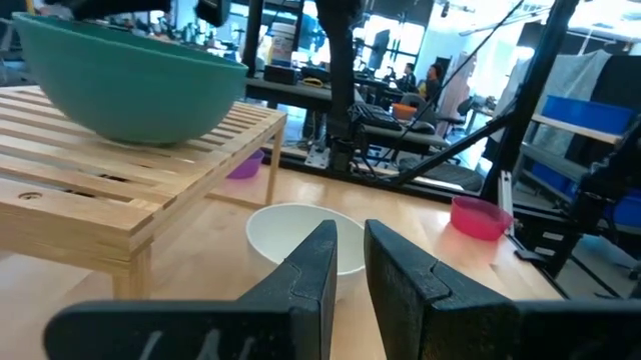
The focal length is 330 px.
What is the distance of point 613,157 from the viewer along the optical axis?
2.390 feet

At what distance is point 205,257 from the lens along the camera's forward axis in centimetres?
40.5

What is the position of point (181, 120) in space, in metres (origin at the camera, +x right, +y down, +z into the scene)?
(-0.102, -0.045, 0.233)

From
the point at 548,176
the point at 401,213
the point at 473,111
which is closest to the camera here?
the point at 401,213

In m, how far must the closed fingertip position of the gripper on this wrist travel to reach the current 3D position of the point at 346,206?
0.525

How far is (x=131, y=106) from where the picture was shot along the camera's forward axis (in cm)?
20.9

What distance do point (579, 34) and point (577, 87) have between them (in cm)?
134.4

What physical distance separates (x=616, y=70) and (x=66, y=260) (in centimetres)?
340.2

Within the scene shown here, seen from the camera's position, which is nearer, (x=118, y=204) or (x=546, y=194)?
(x=118, y=204)

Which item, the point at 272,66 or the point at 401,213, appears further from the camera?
the point at 272,66

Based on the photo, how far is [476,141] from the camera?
0.735 meters

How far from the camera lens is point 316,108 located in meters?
1.118

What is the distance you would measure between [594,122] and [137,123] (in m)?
3.169

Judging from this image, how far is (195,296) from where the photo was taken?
341 millimetres

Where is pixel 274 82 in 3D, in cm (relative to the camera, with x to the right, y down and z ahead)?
(-16.9, -35.4, 113.9)

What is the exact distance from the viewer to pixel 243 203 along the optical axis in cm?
55.1

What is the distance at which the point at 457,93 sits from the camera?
4494 mm

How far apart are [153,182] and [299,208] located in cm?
24.3

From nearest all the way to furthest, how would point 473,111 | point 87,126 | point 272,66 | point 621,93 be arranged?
point 87,126
point 272,66
point 621,93
point 473,111

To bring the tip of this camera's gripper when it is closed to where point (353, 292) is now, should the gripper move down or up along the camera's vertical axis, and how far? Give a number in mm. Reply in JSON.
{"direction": "down", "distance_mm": 115}

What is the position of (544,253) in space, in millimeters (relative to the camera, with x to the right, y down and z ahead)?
(549, 175, 796)

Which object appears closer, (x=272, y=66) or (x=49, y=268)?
(x=49, y=268)

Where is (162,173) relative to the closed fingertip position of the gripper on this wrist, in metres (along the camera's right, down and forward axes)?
(-0.115, -0.025, 0.103)

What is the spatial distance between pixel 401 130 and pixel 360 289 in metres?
0.878

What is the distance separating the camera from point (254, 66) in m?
1.186

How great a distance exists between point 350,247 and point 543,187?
11.936ft

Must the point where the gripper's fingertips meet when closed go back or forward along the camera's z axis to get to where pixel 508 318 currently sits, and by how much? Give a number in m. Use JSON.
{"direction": "back", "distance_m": 0.071}
